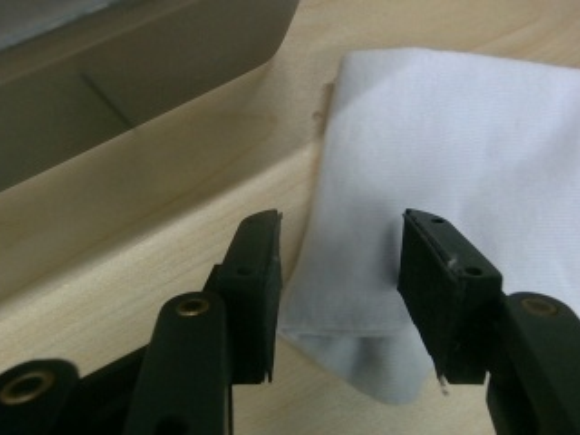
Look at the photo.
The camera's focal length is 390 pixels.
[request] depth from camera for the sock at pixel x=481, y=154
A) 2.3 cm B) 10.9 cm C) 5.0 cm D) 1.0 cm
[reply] B
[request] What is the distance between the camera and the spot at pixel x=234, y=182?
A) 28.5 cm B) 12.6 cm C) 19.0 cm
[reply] B
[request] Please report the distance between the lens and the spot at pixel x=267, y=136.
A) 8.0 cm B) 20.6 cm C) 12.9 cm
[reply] C
